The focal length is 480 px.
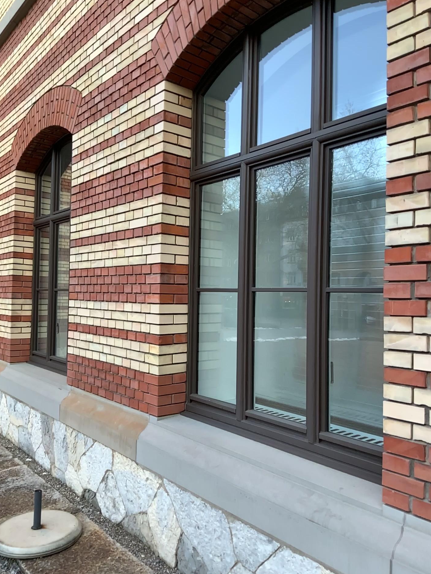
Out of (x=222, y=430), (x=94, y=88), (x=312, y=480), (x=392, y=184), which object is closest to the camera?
(x=392, y=184)

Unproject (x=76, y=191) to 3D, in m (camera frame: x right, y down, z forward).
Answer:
(-1.35, -0.93, 4.69)

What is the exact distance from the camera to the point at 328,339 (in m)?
2.60

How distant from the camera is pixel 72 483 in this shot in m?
4.12

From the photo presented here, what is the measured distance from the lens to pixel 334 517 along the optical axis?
208 cm

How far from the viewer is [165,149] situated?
341 cm

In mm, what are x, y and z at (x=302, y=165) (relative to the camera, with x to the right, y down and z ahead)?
(538, -747, 2973)

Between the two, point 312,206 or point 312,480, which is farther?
point 312,206

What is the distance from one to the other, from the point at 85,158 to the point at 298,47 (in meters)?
2.28

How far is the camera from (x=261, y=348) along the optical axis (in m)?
3.00

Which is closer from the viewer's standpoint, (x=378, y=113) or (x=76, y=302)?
(x=378, y=113)

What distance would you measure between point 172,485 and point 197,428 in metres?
0.37

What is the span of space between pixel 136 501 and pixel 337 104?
281cm

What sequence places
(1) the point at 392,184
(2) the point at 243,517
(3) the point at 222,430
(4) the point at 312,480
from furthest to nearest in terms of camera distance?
1. (3) the point at 222,430
2. (2) the point at 243,517
3. (4) the point at 312,480
4. (1) the point at 392,184

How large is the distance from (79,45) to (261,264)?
116 inches

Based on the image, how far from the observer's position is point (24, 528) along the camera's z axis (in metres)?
3.29

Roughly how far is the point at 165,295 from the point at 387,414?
178 centimetres

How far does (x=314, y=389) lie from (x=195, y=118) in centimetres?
213

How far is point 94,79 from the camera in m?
4.26

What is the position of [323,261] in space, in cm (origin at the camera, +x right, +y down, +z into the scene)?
(58, -14, 258)

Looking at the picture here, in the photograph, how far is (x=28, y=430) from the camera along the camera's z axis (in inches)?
191

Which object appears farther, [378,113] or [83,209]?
[83,209]

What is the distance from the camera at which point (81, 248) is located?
4484mm
